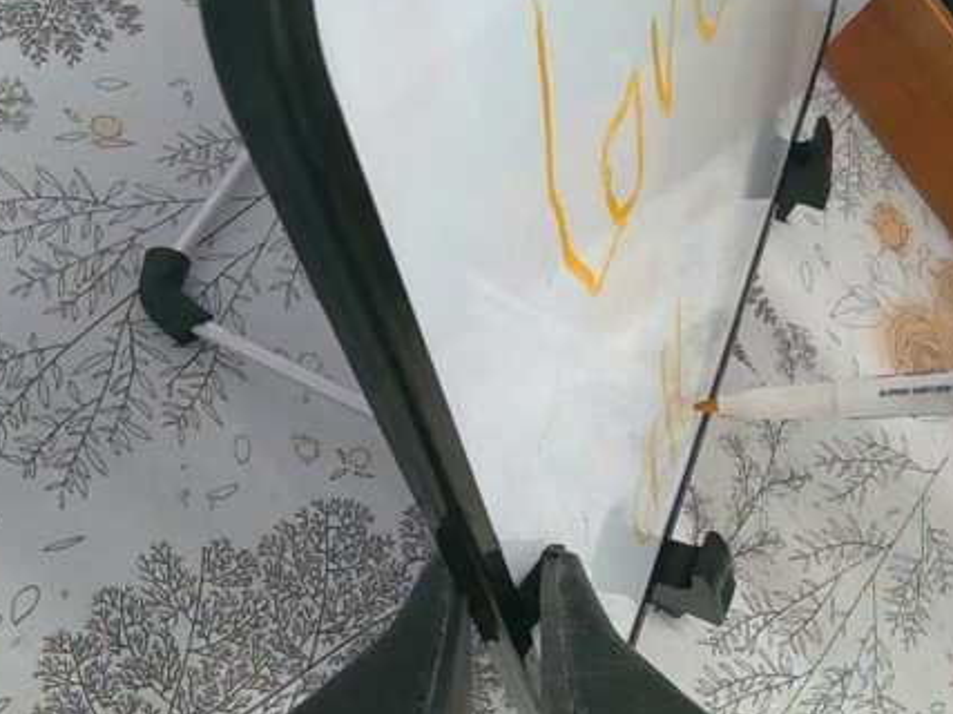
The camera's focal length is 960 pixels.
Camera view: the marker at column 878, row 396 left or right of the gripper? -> Right, as far as I can tell.
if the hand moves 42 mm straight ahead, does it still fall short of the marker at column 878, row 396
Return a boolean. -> True
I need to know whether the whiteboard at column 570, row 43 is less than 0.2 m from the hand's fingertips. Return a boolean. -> True
